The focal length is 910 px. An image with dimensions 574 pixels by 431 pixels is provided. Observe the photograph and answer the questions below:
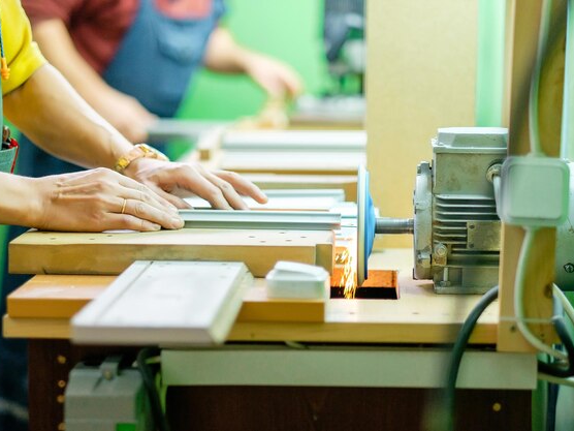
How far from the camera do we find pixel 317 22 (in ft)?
15.9

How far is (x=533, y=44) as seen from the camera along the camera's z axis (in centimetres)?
105

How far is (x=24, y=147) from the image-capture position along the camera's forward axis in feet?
10.6

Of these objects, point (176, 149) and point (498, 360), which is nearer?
point (498, 360)

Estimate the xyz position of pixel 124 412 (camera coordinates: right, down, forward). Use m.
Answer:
(-0.20, 0.24, 1.10)

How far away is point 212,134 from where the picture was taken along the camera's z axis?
276 centimetres

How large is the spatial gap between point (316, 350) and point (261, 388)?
110mm

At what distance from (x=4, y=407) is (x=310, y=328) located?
2578mm

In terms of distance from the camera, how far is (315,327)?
1.15 metres

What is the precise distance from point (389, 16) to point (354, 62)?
5.07 ft

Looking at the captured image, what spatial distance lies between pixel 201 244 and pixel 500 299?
1.38 feet

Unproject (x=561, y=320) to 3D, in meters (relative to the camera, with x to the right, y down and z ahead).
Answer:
(0.33, 0.13, 1.10)

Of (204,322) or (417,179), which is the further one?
(417,179)

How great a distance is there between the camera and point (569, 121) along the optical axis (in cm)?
179

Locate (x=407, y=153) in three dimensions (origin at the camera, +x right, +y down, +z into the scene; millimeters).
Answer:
(258, -133, 1962)

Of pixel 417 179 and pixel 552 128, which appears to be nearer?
pixel 552 128

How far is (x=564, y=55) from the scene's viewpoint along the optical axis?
3.42 ft

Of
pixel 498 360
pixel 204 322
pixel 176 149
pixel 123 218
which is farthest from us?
pixel 176 149

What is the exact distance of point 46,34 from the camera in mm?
3100

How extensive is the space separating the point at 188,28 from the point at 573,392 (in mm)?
2737

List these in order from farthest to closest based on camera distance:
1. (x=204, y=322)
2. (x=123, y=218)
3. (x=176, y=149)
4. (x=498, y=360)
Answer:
(x=176, y=149)
(x=123, y=218)
(x=498, y=360)
(x=204, y=322)

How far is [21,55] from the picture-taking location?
1.81m

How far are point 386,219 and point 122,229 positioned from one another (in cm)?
40
